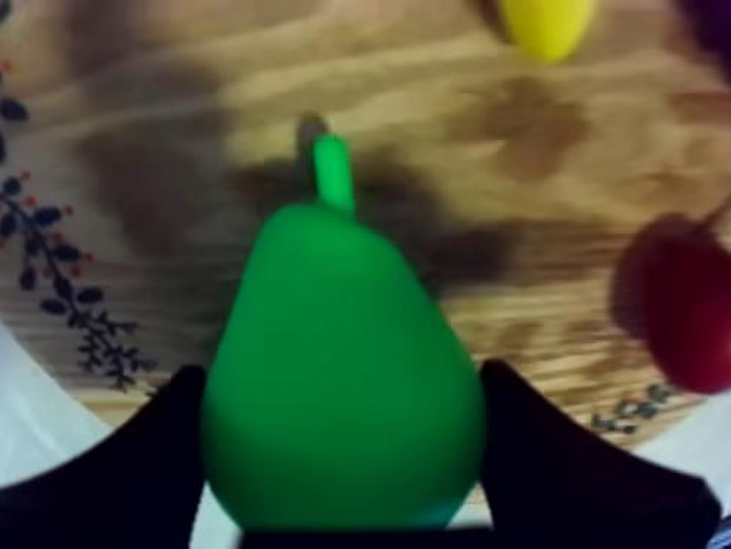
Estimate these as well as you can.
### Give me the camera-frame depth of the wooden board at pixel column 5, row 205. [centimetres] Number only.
13.6

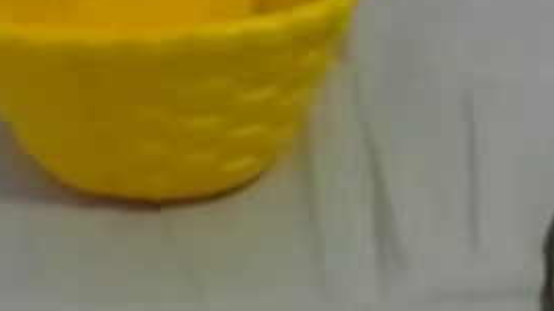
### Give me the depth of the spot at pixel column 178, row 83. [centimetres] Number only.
33.8

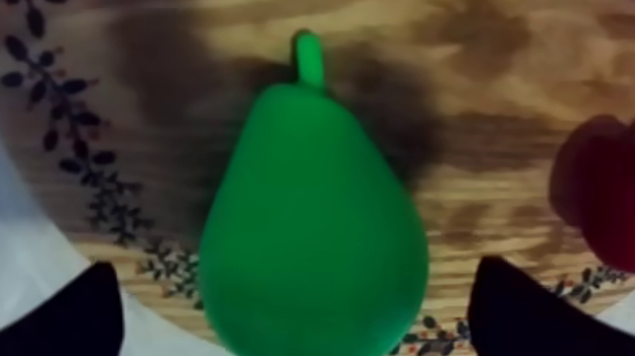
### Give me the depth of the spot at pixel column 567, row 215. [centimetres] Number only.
18.8

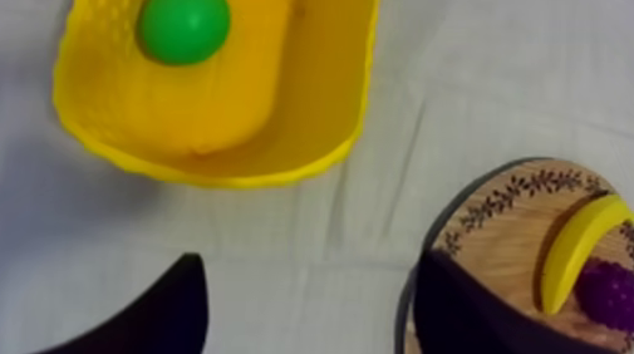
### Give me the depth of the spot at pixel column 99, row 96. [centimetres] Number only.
31.5

